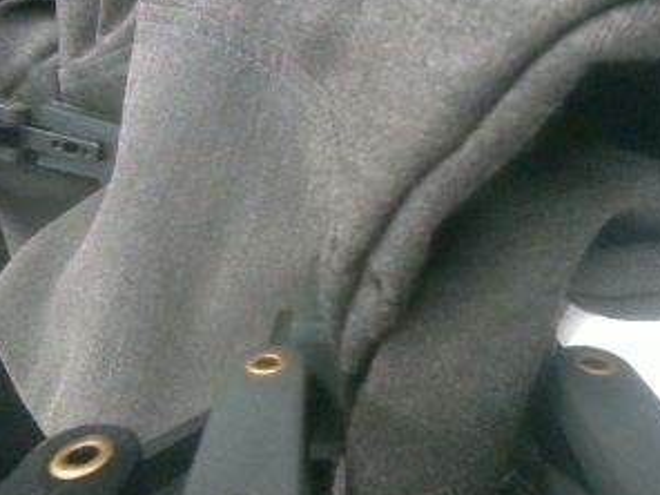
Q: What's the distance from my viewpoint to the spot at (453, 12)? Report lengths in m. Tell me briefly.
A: Roughly 0.059 m from the viewpoint.
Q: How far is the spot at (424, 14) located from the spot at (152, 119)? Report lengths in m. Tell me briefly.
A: 0.079 m
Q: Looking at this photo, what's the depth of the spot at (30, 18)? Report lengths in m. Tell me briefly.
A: The camera is 0.187 m from the spot at (30, 18).
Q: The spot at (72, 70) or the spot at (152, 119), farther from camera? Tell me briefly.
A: the spot at (72, 70)
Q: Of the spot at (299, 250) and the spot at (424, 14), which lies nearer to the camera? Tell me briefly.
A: Closer: the spot at (424, 14)
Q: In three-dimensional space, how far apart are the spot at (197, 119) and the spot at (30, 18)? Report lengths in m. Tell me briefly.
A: Somewhere around 0.124 m.
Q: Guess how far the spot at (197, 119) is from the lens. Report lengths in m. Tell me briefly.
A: I'd estimate 0.112 m.
